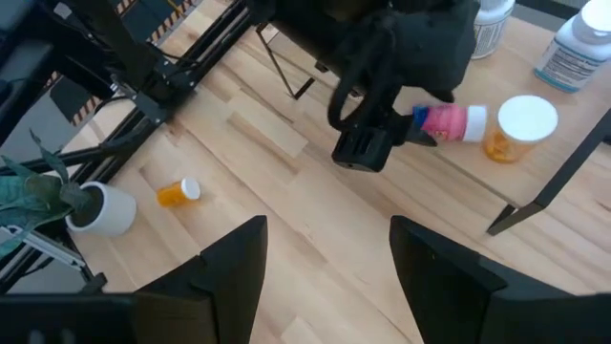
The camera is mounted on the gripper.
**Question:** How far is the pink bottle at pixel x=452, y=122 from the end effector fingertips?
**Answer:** It's 268 mm.

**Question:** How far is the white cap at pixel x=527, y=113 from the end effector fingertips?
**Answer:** It's 260 mm.

